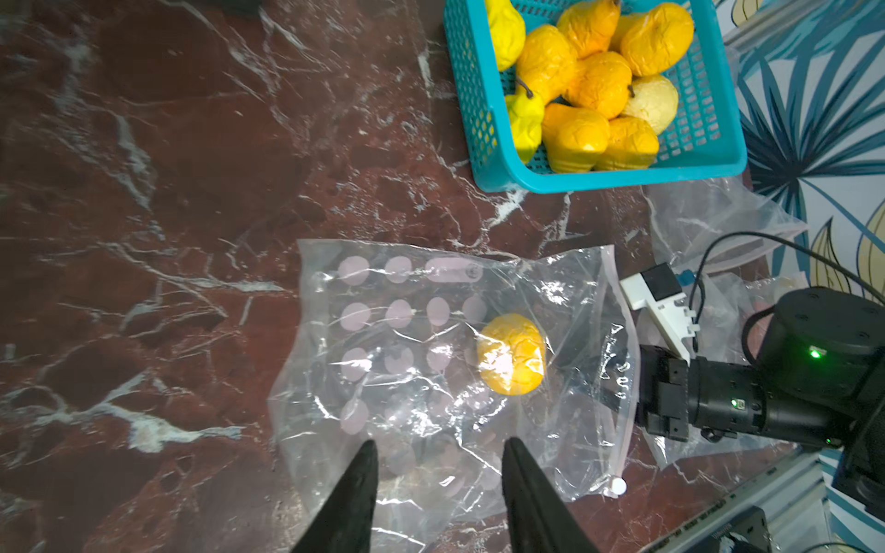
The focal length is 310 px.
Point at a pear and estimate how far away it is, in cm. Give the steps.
Location: (511, 355)
Edges: (477, 354), (545, 354)
Size in pixels = 545 − 477 = 68 px
True size ≈ 6.1 cm
Distance from the camera = focal length × true size / size in pixels = 310 × 6.1 / 68 = 27.8 cm
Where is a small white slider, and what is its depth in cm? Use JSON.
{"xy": [618, 487], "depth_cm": 30.0}
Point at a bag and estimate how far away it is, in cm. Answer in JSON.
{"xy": [398, 336], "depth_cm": 28.9}
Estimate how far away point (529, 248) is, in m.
0.360
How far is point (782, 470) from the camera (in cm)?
51.3
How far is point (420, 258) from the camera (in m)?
0.306
